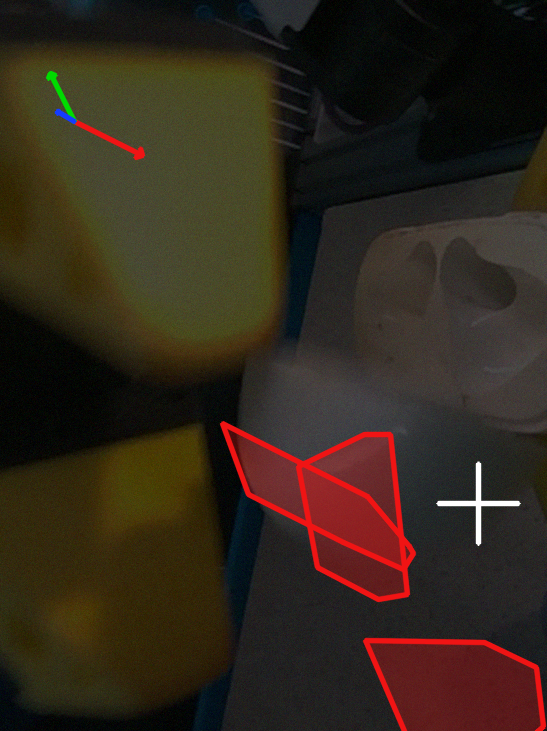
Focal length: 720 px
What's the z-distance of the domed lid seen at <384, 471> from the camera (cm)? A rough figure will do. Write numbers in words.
Six centimetres.

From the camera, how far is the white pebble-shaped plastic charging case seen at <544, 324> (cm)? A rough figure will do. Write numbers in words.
Six centimetres.

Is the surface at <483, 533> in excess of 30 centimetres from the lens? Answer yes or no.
Yes.

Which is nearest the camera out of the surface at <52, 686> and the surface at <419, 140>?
The surface at <52, 686>.

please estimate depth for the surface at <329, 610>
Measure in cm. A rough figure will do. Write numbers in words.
Fifty-four centimetres.

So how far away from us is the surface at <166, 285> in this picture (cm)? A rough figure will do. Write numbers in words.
Seven centimetres.

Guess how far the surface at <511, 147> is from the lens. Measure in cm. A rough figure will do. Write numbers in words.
Forty-four centimetres.

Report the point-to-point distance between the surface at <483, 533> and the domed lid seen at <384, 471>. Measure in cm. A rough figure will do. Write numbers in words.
Thirty-seven centimetres.

